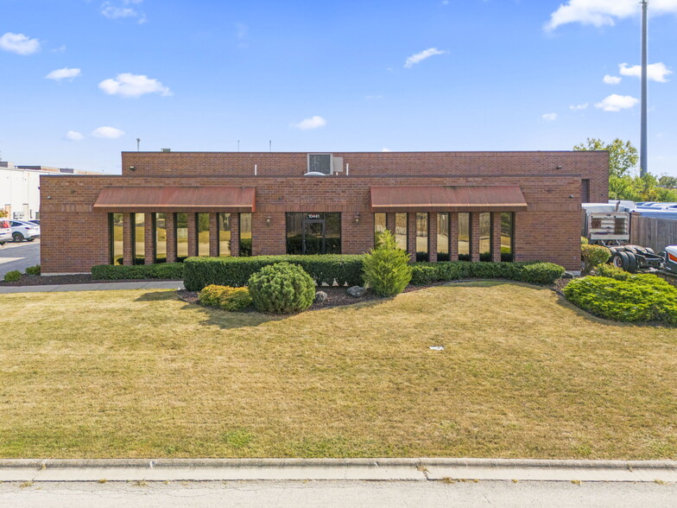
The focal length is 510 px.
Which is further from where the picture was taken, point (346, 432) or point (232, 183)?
point (232, 183)

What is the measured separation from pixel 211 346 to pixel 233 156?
2010 centimetres

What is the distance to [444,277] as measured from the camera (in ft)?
55.6

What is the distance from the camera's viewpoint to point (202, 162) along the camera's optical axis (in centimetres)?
2906

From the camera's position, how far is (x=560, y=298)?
14.7 meters

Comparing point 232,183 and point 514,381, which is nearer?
point 514,381

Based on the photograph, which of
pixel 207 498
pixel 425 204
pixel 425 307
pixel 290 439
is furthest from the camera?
pixel 425 204

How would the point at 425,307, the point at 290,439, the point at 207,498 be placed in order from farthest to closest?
the point at 425,307, the point at 290,439, the point at 207,498

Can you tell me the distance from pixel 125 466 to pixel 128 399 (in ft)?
6.64

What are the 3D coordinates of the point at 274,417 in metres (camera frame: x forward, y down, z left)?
(7.41, 2.38, 0.94)

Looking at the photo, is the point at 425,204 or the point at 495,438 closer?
the point at 495,438

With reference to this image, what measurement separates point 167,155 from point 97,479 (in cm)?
2522

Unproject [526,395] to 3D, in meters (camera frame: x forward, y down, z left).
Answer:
(8.22, 2.28, -3.03)

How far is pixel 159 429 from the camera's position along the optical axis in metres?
7.01

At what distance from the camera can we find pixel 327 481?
19.4ft

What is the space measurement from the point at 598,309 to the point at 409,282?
566 centimetres

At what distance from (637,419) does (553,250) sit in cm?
1278

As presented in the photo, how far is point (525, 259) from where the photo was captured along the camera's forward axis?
1930 centimetres

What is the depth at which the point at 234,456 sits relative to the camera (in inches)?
249

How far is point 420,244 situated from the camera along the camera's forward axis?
773 inches

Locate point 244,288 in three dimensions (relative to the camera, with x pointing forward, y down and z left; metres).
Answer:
(13.95, 0.96, 2.57)

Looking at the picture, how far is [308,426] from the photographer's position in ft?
23.4

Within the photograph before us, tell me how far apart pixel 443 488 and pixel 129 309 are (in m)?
10.2
